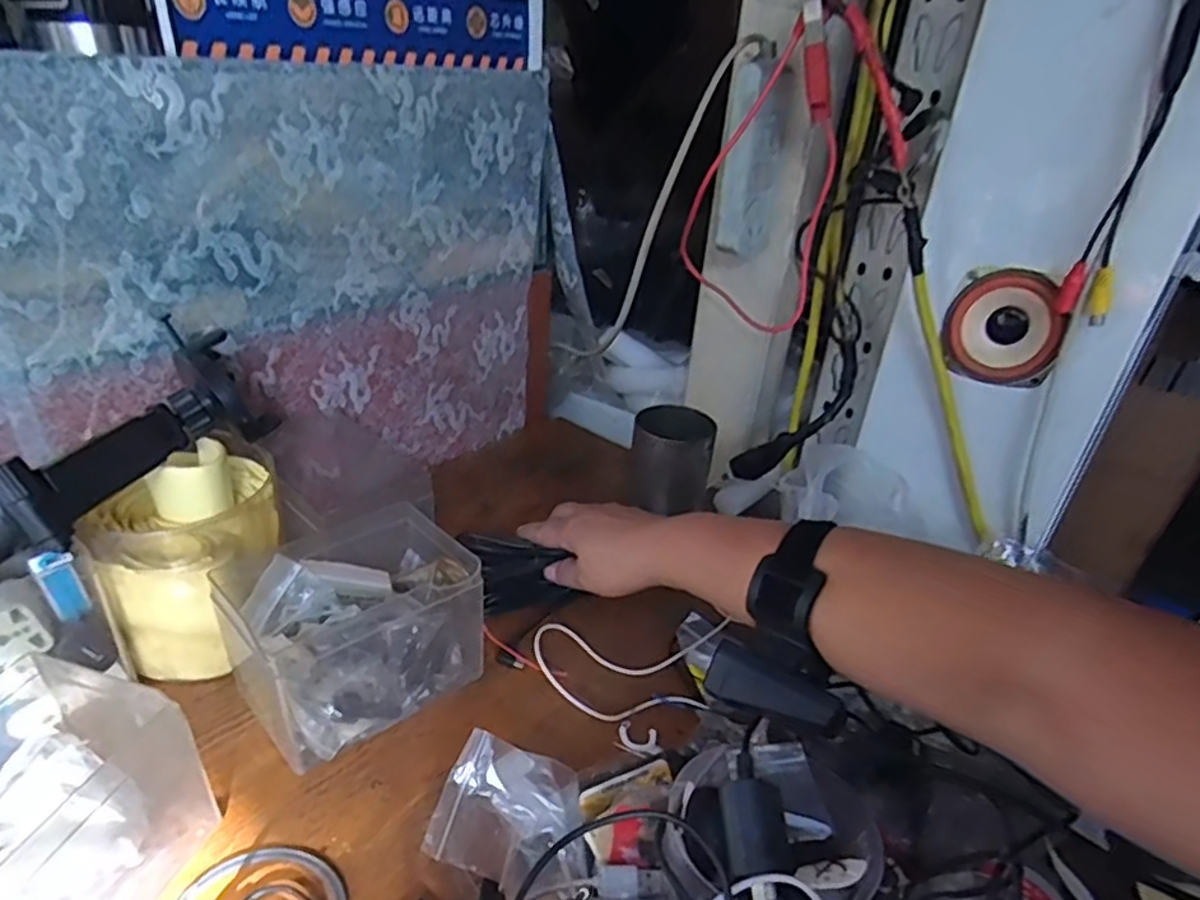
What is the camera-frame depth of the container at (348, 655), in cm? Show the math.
Edges: (240, 689), (479, 568)
Actual span across the view: about 17.1 cm
Span in pixels = sqrt((479 - 240)^2 + (689 - 568)^2) = 268 px
Focal length: about 730 px
Depth = focal length * actual span / span in pixels = 730 * 17.1 / 268 = 46.6 cm
